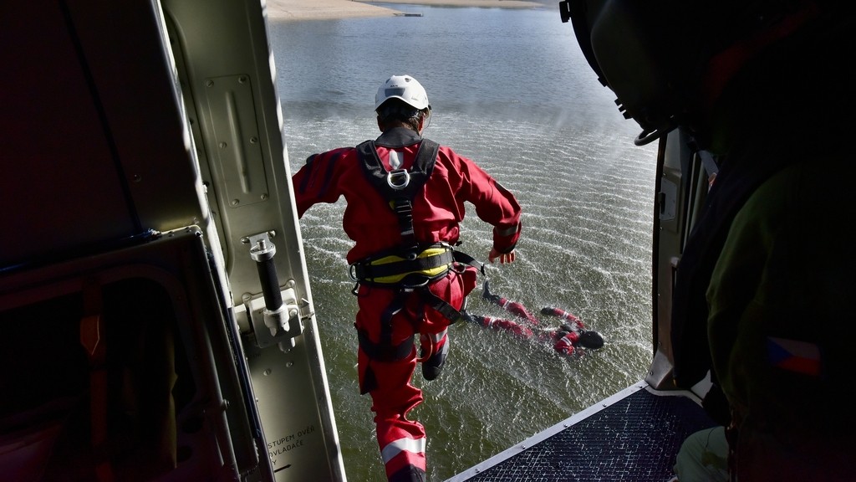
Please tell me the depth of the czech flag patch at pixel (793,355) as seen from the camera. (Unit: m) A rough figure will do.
0.88m.
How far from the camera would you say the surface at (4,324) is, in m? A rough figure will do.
1.01m.
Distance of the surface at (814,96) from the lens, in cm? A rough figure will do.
92cm.
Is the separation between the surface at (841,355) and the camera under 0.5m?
Nope.
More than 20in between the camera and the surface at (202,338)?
Yep.
